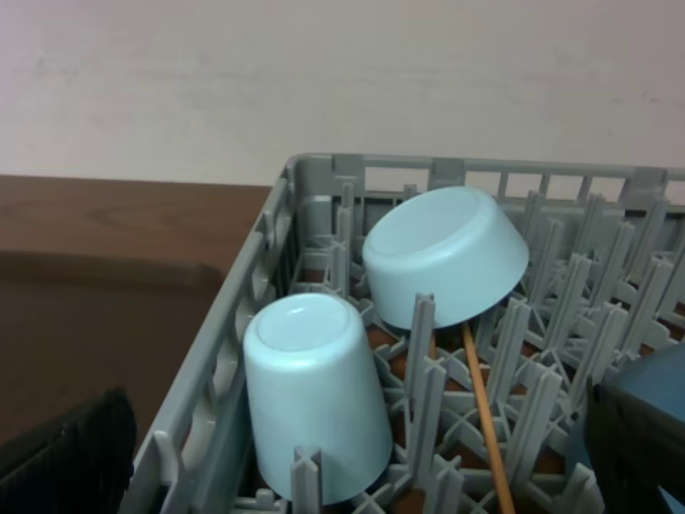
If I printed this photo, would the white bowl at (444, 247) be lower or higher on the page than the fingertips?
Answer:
higher
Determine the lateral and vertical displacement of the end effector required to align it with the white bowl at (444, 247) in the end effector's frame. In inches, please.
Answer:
right: 2.2; down: 1.6
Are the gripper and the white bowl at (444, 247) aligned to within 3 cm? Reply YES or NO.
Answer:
NO
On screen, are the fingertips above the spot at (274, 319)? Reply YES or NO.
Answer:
NO
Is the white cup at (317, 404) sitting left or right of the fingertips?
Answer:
left
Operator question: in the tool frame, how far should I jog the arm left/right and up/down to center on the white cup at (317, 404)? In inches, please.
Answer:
left: 0.6; down: 2.8
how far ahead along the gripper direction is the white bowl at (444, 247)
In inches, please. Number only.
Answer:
7.3
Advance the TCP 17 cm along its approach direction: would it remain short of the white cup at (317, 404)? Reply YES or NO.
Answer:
NO
